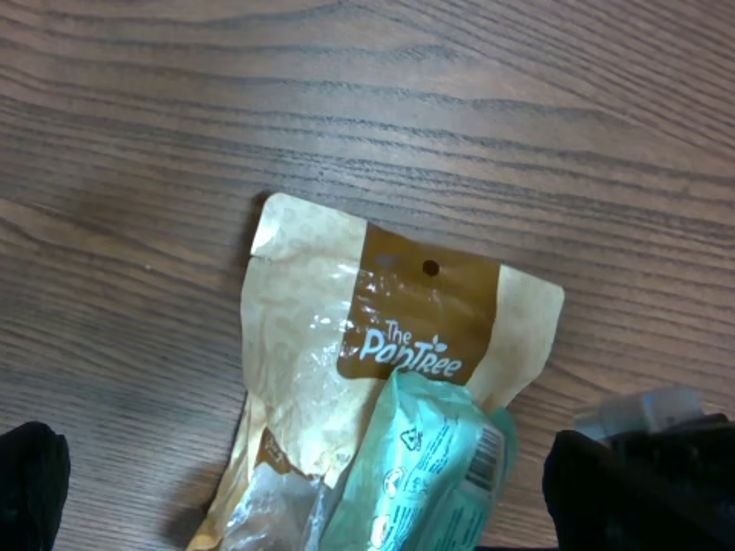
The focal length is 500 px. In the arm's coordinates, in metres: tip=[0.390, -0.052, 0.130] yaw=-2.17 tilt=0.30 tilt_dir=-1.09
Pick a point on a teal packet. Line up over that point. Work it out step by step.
Teal packet: pixel (438, 450)
Going straight down, the gripper lands at: (260, 310)
Gap right in the image ≈ 0.069 m
Gap up in the image ≈ -0.056 m
Image right, in the arm's axes = (cos(yaw), sin(yaw)) = (cos(-2.17), sin(-2.17)) = (-0.564, -0.826)
Image up, in the arm's axes = (-sin(yaw), cos(yaw)) = (0.826, -0.564)
Move = gap right · image right + gap up · image up = 0.069 · (-0.564, -0.826) + (-0.056) · (0.826, -0.564) = (-0.085, -0.025) m
Target = tip + move = (0.390, -0.052) + (-0.085, -0.025) = (0.305, -0.077) m
Length of the move = √((-0.085)² + (-0.025)²) = 0.089 m
Lined up already (within 0.02 m)? 0.089 ≥ 0.02, so no
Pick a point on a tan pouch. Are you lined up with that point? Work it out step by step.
Tan pouch: pixel (369, 303)
Going straight down, the gripper lands at: (260, 310)
Gap right in the image ≈ 0.043 m
Gap up in the image ≈ 0.003 m
Image right, in the arm's axes = (cos(yaw), sin(yaw)) = (cos(-2.17), sin(-2.17)) = (-0.564, -0.826)
Image up, in the arm's axes = (-sin(yaw), cos(yaw)) = (0.826, -0.564)
Move = gap right · image right + gap up · image up = 0.043 · (-0.564, -0.826) + 0.003 · (0.826, -0.564) = (-0.022, -0.037) m
Target = tip + move = (0.390, -0.052) + (-0.022, -0.037) = (0.368, -0.089) m
Length of the move = √((-0.022)² + (-0.037)²) = 0.043 m
Lined up (within 0.02 m)? 0.043 ≥ 0.02, so no
